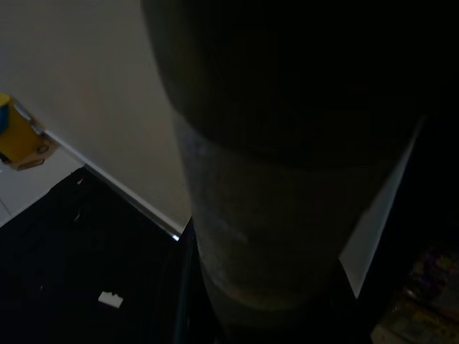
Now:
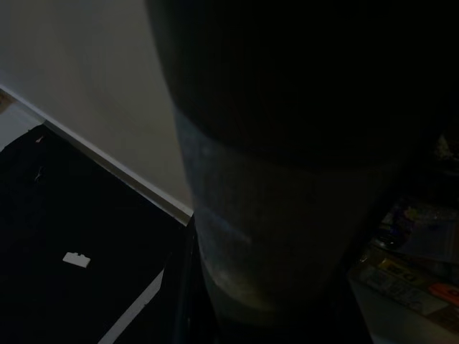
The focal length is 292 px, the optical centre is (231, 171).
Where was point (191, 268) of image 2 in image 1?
on the gripper
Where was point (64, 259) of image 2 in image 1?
[99, 299]
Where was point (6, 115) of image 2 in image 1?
[53, 159]
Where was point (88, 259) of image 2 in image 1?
[121, 299]
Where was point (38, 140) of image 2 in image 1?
[79, 182]
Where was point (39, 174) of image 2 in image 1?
[79, 214]
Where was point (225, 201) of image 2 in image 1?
on the gripper
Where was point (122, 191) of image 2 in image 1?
[153, 232]
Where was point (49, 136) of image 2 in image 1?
[88, 178]
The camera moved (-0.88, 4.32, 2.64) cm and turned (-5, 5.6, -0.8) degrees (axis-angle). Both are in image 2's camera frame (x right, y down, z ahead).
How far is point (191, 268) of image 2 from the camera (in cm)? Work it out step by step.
Match in image 1: it moves with the camera, so can't triangulate
Estimated depth ~ 6.7 cm
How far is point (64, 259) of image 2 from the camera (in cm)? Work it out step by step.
Match in image 1: (99, 299)
Lens distortion: small
With the camera's turn undone = (99, 299) rotated by (5, -5.6, 0.8) degrees = (67, 273)
Disparity in y = 273 - 259 = 14 px
Pixels from centre = 273 - 171 = 102 px
Depth = (focal length * move down - pixels from centre * move ahead) / disparity = (292 * 4.32 - 102 * 2.64) / 14 = (1261.44 - 269.28) / 14 = 992.16 / 14 = 70.9 cm
